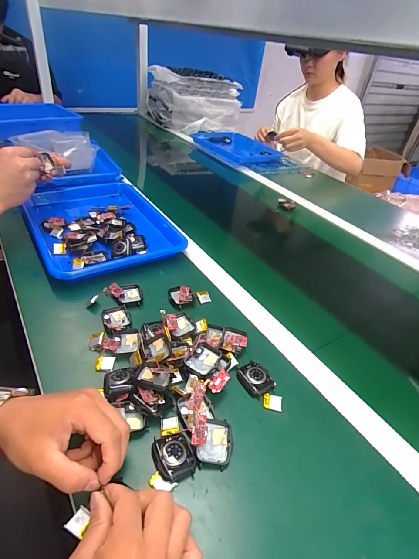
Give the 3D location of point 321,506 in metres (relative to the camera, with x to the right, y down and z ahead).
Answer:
(0.107, 0.218, 0.307)

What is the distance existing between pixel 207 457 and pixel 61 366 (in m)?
0.216

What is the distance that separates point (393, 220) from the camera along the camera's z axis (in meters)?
1.048

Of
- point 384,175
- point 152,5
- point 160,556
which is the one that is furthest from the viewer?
point 384,175

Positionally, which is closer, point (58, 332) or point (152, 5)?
point (58, 332)

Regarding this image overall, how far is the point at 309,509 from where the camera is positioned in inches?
11.97

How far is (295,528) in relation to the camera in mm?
292

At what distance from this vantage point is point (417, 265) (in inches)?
27.90

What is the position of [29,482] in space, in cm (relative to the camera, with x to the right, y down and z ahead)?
(-26.8, 30.1, 47.5)

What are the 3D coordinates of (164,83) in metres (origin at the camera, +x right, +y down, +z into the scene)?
(-0.191, -0.837, 1.361)

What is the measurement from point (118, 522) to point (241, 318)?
31.1 centimetres

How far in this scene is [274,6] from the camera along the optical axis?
0.356 metres

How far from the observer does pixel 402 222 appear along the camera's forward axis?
1015mm

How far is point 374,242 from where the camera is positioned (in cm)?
79.2

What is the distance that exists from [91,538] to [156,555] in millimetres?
58

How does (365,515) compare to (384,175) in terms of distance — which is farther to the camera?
(384,175)

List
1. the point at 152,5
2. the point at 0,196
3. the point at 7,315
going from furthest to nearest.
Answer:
the point at 7,315 > the point at 152,5 > the point at 0,196

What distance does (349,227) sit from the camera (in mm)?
841

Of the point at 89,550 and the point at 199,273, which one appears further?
the point at 199,273

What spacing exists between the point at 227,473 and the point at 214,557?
67 mm

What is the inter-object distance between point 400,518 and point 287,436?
0.121 m

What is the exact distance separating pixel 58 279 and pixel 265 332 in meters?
0.333

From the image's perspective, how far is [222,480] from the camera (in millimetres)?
319
